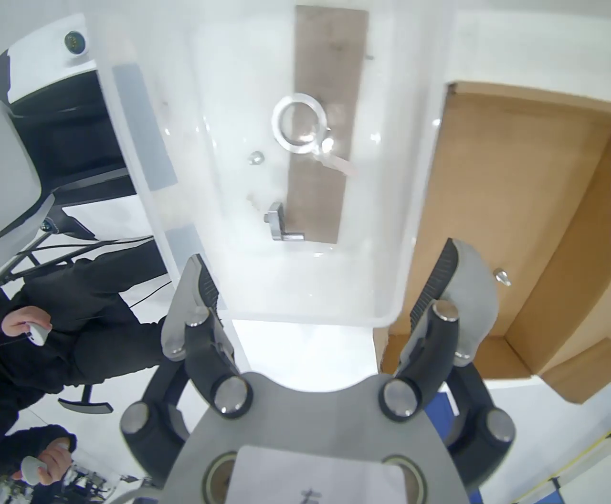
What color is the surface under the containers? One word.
White
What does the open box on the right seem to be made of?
It seems to be made of brown cardboard.
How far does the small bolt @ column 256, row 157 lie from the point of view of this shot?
The depth is 231 millimetres.
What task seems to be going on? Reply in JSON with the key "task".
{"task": "sorting small parts between a plastic bin and a box"}
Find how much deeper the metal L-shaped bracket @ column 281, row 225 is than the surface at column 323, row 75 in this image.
About 58 millimetres.
